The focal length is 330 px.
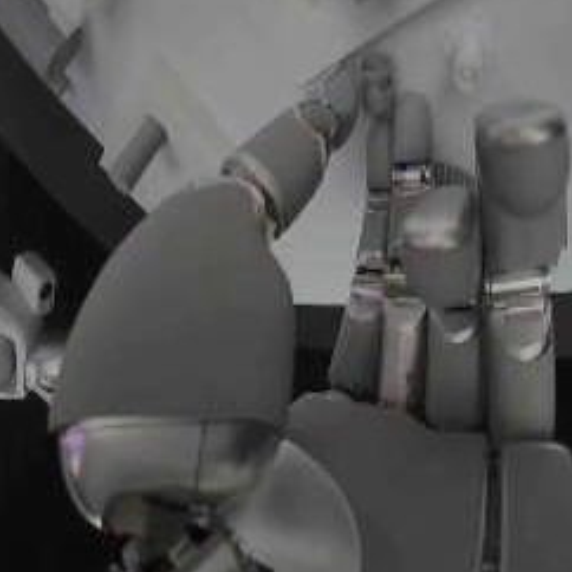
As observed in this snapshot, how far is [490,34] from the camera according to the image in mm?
80

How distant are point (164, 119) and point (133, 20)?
50mm

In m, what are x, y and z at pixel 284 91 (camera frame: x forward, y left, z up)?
(0.137, 0.001, 0.072)

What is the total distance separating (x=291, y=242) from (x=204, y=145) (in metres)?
0.093

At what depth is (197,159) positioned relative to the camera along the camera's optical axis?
0.187 meters

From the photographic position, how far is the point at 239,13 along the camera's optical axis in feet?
0.376

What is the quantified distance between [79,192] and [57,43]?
0.299m

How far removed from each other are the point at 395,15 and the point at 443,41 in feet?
0.070

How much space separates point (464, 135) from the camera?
0.115 metres

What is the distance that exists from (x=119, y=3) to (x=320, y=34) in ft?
0.389

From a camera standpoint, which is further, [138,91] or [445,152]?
[138,91]

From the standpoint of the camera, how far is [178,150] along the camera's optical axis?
18.8cm

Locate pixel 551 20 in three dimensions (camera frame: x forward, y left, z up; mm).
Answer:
(65, -86, 66)

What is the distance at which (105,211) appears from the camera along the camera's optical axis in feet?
1.320

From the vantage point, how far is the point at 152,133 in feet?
0.567

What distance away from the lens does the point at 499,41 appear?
80 mm

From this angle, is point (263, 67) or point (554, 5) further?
point (263, 67)

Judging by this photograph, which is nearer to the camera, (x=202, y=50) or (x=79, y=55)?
(x=202, y=50)

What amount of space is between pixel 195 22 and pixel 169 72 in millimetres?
36

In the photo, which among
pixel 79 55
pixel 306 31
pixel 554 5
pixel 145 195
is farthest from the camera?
pixel 145 195

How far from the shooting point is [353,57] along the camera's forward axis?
0.111 meters

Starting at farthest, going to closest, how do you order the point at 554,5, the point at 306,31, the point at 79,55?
1. the point at 79,55
2. the point at 306,31
3. the point at 554,5

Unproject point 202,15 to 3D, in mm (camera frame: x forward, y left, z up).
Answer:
(122, 41, 97)
